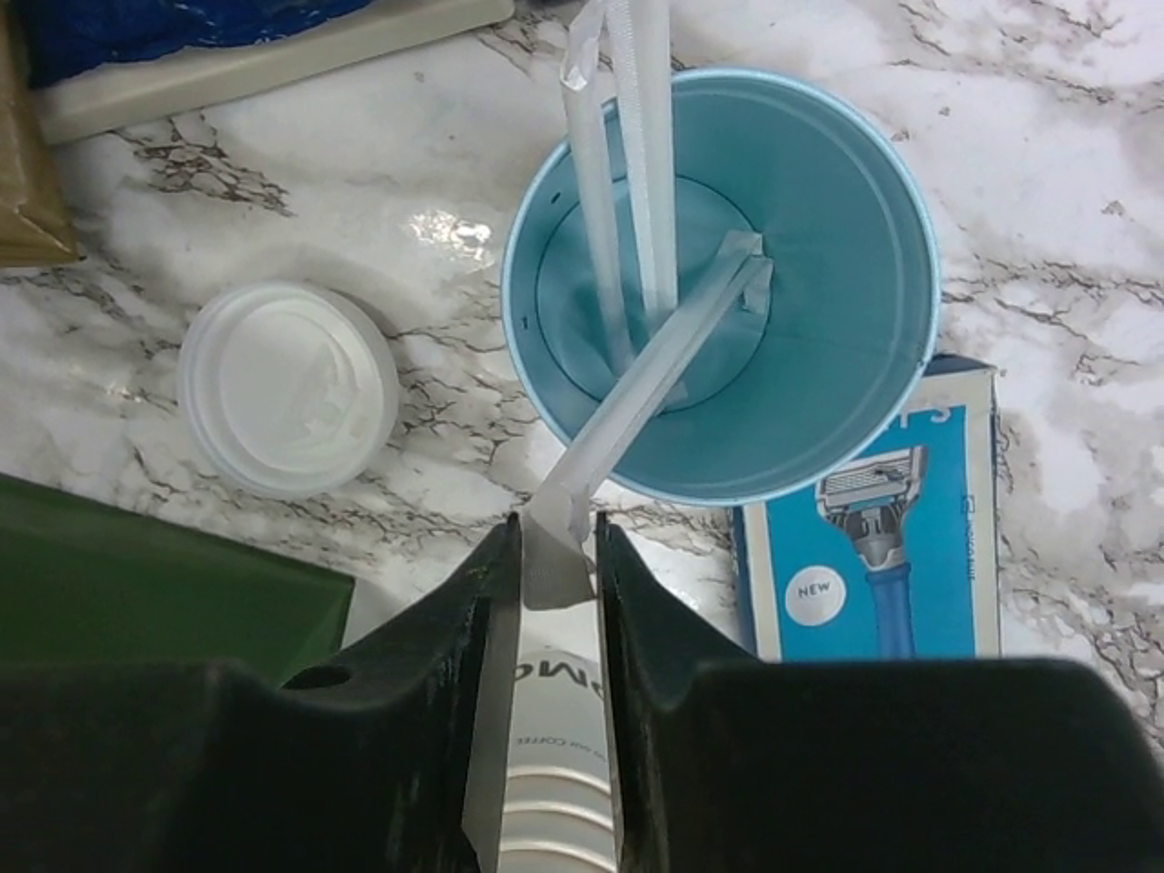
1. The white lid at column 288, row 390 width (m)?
0.09 metres wide.
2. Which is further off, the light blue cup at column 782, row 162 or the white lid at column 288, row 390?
The white lid is the more distant one.
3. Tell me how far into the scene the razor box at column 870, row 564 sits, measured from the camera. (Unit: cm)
Roughly 32 centimetres.
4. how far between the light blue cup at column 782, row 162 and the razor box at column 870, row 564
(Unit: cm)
My estimate is 19 centimetres.
